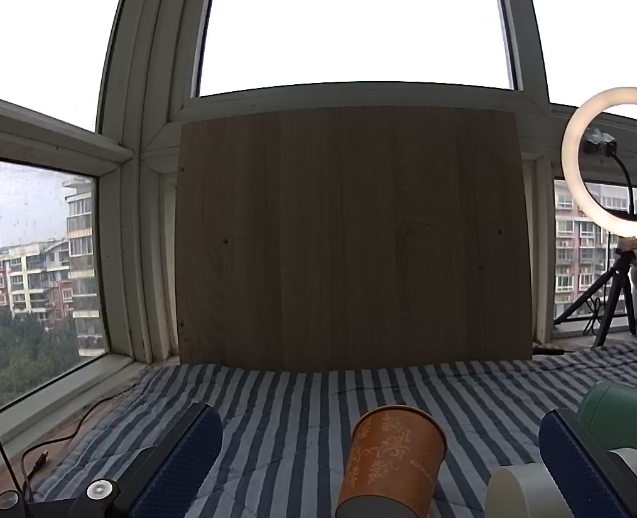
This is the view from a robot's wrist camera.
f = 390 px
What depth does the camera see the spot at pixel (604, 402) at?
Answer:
~21.5 centimeters
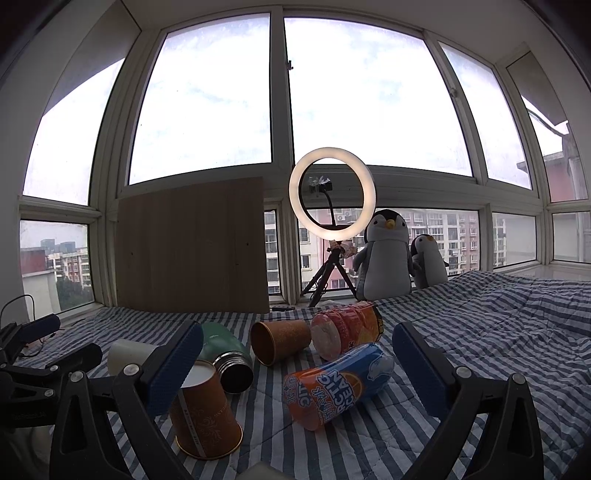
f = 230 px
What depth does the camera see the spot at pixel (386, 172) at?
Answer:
~75.3 centimeters
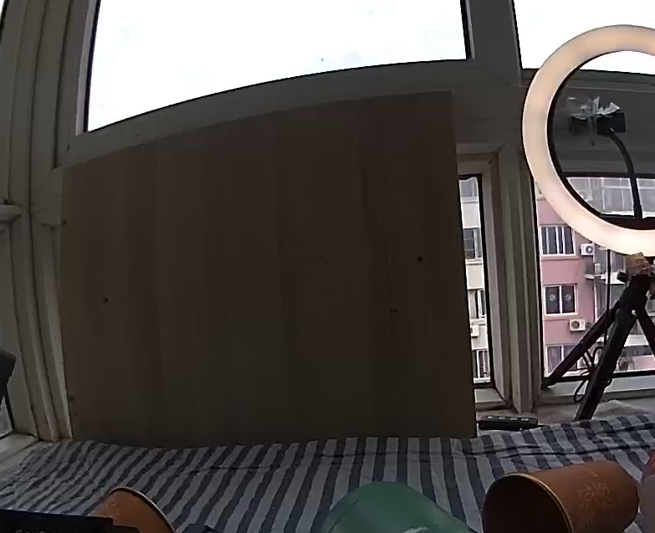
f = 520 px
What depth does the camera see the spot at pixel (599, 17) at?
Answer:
~61.4 centimeters
